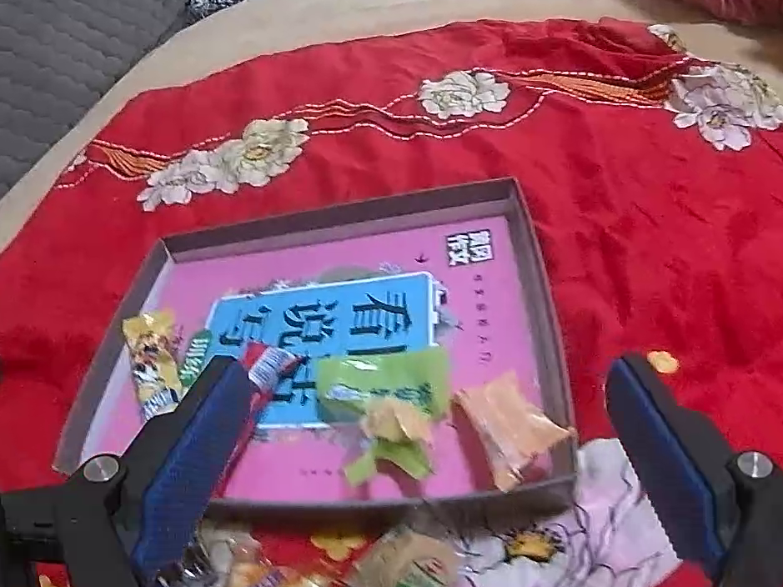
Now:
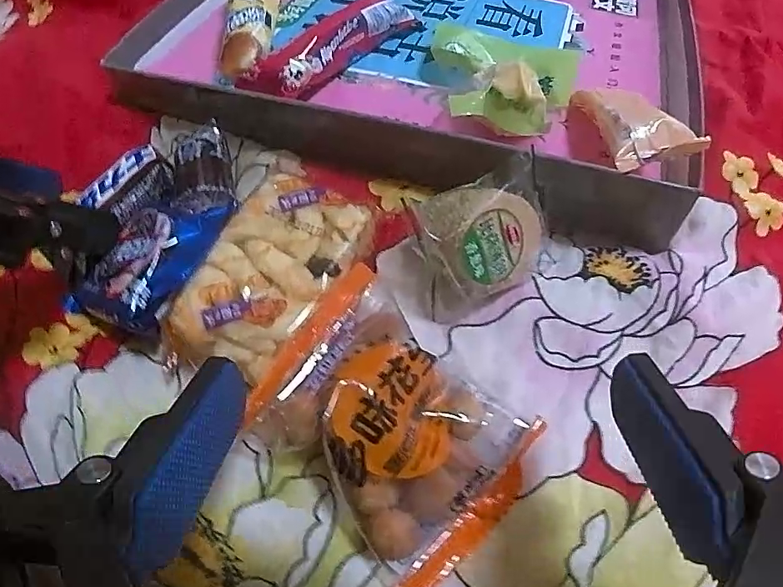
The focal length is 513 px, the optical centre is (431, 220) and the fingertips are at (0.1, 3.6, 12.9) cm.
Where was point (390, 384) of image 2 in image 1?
out of view
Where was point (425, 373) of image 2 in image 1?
out of view
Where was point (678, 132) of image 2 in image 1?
[544, 432]
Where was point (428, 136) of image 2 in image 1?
[339, 509]
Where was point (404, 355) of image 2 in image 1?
out of view
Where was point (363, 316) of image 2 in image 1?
out of view
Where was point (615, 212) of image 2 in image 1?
[517, 498]
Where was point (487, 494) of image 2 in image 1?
out of view
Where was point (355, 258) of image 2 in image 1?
out of view
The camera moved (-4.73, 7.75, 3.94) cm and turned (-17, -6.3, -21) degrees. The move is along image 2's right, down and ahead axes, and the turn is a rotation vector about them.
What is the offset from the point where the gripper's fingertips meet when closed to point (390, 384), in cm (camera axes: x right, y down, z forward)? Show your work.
Same point in image 1: out of view, so can't triangulate
Depth by eye ≈ 13.8 cm
Right of the camera ≈ -1.1 cm
Down from the camera ≈ 4.6 cm
Offset = (right, down, depth) − fingertips = (-1.1, 4.6, 13.8) − (0.1, 3.6, 12.9) = (-1.2, 1.0, 0.9) cm
Between the fingers? maybe
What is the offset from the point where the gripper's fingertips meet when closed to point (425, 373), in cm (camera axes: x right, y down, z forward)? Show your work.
Same point in image 1: out of view, so can't triangulate
Depth by eye ≈ 14.8 cm
Right of the camera ≈ -0.2 cm
Down from the camera ≈ 4.6 cm
Offset = (right, down, depth) − fingertips = (-0.2, 4.6, 14.8) − (0.1, 3.6, 12.9) = (-0.3, 1.0, 1.9) cm
Between the fingers? no
